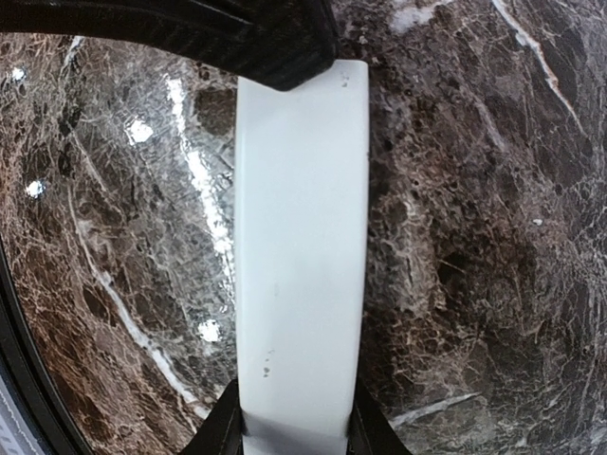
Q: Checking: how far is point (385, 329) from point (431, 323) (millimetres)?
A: 14 millimeters.
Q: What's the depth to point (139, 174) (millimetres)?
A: 98 millimeters.
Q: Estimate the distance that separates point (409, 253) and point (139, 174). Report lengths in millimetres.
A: 88 millimeters.
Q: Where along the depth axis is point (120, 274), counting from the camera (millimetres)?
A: 103 millimeters.
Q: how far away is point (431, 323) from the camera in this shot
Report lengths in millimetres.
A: 90 millimeters.
